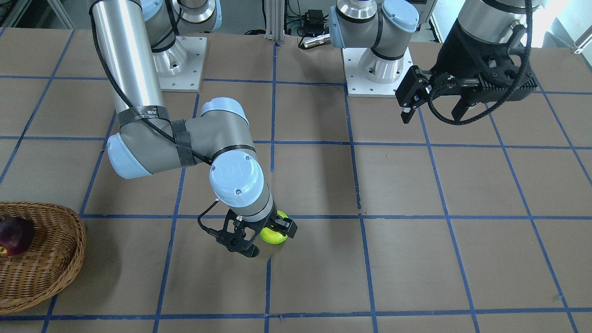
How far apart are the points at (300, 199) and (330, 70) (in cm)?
50.8
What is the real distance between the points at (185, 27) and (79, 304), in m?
0.773
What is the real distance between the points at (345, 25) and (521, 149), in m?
0.661
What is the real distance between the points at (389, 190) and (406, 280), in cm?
24.1
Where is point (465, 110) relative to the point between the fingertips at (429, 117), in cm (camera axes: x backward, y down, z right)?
2.3, -0.8, 4.8
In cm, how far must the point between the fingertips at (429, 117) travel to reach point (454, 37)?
15.9
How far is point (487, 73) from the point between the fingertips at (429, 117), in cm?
17.6
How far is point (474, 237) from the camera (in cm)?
85.5
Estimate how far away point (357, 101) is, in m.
1.067
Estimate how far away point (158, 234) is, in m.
0.812
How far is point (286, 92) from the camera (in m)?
1.074
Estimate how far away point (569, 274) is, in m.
0.814
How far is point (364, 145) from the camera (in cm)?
98.4
